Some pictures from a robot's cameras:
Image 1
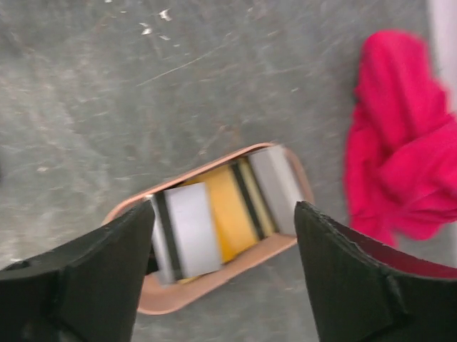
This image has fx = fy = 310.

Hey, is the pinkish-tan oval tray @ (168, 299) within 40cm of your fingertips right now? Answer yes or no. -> yes
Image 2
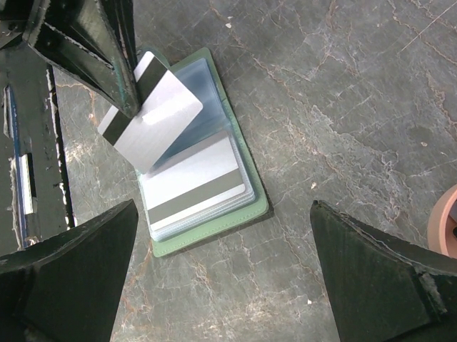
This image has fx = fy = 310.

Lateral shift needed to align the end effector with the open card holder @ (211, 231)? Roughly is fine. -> 1cm to the left
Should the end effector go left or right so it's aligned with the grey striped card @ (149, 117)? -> left
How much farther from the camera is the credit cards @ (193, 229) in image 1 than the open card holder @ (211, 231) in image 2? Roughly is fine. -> 6cm
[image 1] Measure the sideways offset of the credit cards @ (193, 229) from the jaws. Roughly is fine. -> 3cm to the left
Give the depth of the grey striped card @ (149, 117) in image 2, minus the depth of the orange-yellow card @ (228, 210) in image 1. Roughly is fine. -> -7cm
